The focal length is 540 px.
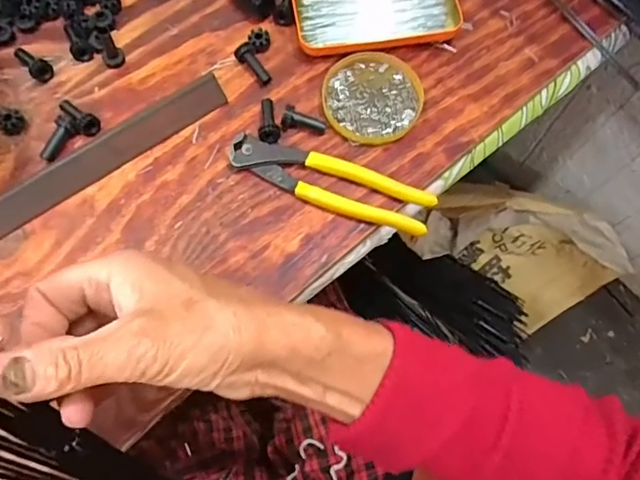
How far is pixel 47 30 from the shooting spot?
47.8 centimetres

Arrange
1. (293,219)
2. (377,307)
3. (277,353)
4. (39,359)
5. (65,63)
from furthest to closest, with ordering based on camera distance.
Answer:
(377,307) > (65,63) > (293,219) > (277,353) > (39,359)

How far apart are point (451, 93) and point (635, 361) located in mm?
965

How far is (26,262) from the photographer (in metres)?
0.407

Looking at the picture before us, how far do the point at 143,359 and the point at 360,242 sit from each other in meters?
0.238

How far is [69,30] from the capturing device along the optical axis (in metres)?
0.467

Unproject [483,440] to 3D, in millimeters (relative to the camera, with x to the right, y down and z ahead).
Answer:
(81, 100, 267)

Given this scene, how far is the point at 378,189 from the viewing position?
16.80 inches

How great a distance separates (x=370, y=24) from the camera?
0.481 metres

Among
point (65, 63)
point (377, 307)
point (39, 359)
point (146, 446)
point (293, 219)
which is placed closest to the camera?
point (39, 359)

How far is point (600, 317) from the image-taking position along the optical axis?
1197 millimetres

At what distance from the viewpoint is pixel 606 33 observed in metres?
0.515

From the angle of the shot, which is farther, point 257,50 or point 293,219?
point 257,50

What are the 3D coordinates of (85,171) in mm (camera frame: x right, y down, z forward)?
(-185, -54, 423)

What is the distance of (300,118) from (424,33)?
147 millimetres

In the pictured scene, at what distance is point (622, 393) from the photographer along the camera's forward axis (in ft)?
3.792

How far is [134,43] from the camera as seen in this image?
1.557 feet

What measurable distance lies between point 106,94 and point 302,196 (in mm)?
194

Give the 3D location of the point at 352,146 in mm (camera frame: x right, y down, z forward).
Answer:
(27, -77, 445)

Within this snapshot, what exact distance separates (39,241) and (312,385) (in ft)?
0.886

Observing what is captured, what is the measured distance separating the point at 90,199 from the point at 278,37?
21.6 centimetres

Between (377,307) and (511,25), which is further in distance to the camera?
(377,307)

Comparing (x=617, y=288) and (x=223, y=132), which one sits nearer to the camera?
(x=223, y=132)
